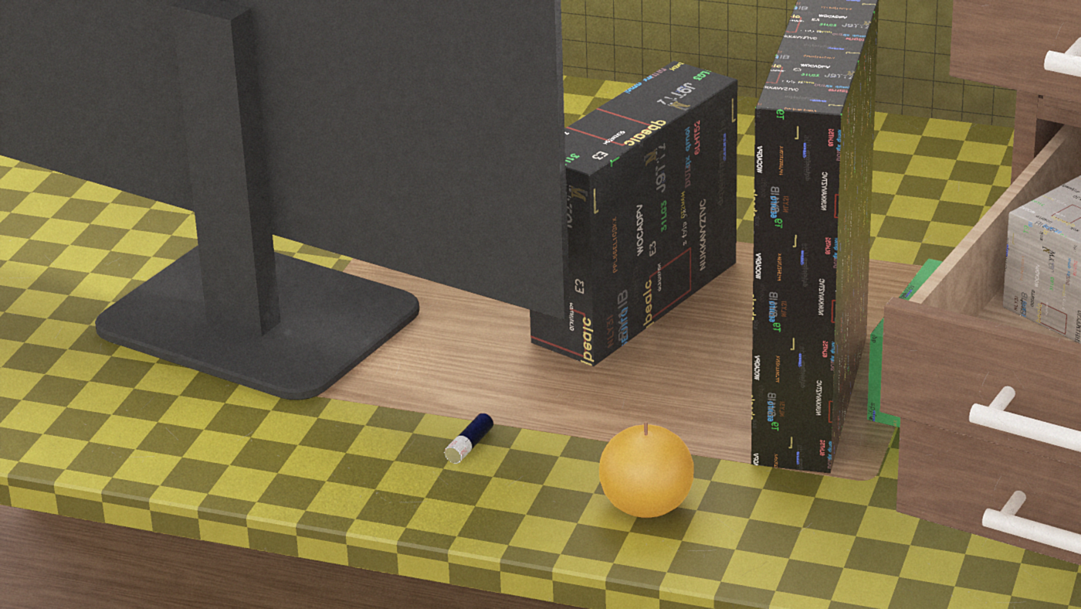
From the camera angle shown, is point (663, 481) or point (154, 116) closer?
point (663, 481)

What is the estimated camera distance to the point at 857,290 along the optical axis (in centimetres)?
196.3

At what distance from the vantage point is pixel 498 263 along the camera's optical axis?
6.362 feet

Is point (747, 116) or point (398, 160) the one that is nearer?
point (398, 160)

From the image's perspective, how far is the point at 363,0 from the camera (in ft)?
6.211

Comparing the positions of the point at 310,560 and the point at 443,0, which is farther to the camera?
the point at 310,560

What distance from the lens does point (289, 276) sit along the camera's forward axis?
2153 mm

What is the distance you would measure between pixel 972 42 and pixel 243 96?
636 millimetres

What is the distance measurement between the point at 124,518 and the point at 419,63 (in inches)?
15.42

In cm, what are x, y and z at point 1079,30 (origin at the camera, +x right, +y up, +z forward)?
(30.6, 15.6, 150.8)

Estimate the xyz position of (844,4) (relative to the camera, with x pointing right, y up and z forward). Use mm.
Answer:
(219, 216, 1907)

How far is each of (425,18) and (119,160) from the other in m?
0.359

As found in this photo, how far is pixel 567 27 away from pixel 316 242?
0.581m

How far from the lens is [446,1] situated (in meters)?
1.852

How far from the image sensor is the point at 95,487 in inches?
75.52

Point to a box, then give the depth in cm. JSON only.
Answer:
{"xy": [812, 231], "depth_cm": 180.6}

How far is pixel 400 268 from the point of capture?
1.995 meters

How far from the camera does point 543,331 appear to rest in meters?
2.056
